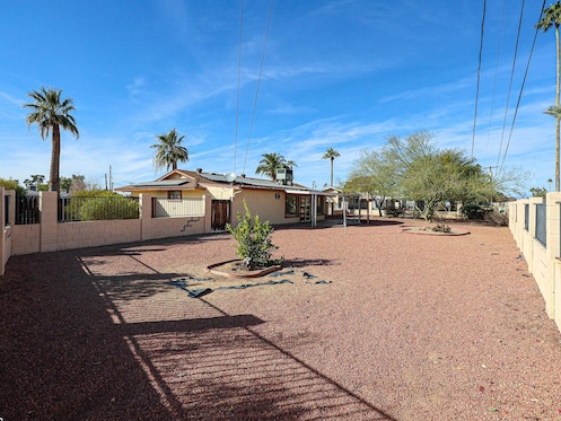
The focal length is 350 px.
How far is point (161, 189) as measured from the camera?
2200 centimetres

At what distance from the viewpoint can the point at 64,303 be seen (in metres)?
5.87

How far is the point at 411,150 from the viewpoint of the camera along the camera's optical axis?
27004 millimetres

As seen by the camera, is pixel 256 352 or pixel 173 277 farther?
pixel 173 277

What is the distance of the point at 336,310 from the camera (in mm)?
5655

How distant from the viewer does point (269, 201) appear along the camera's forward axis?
24250 mm

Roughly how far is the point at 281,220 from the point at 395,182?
9.75 metres

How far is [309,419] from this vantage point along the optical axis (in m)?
2.86

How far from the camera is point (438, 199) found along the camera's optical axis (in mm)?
24030

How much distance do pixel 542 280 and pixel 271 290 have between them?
4896mm

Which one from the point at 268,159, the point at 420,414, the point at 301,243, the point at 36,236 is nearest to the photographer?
the point at 420,414

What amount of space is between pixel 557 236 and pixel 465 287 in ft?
7.38

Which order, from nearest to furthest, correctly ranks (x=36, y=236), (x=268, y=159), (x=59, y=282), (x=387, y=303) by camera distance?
1. (x=387, y=303)
2. (x=59, y=282)
3. (x=36, y=236)
4. (x=268, y=159)

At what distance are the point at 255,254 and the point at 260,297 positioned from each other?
2.31m

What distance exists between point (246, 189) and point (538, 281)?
55.1 ft

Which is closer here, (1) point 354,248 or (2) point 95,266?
(2) point 95,266

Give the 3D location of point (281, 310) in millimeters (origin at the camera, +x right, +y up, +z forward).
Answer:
(24, -1629, 5663)

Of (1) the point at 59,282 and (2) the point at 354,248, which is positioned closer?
(1) the point at 59,282

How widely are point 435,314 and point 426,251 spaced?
7414 millimetres

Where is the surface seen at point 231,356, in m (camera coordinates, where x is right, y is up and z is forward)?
(-0.55, -1.66, 3.99)

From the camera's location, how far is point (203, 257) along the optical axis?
10.7 metres

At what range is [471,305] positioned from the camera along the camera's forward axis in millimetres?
5915

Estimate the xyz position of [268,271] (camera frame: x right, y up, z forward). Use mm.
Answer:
(-295, -1480, 8480)
